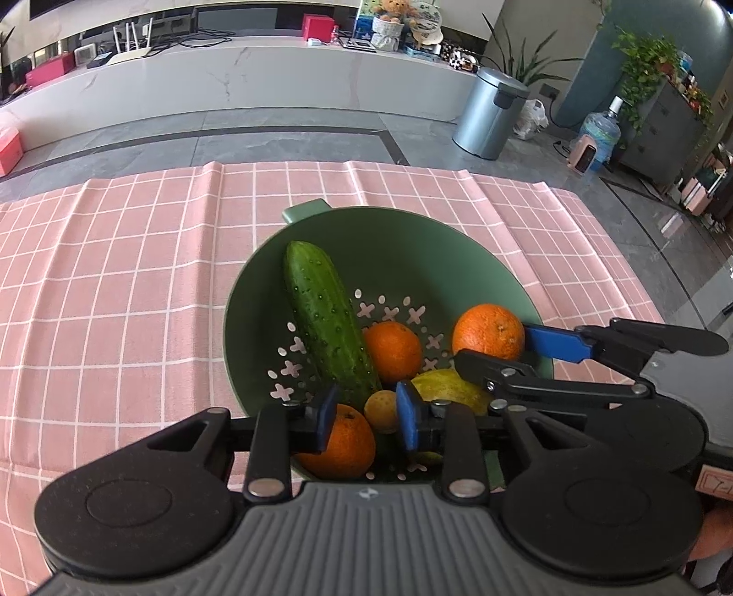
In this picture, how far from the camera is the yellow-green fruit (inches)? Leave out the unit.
7.2

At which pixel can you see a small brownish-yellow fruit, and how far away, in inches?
(381,411), 6.8 inches

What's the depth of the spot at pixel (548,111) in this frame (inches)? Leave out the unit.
72.1

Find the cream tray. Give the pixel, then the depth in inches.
cream tray not visible

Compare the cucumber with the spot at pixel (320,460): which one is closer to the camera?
spot at pixel (320,460)

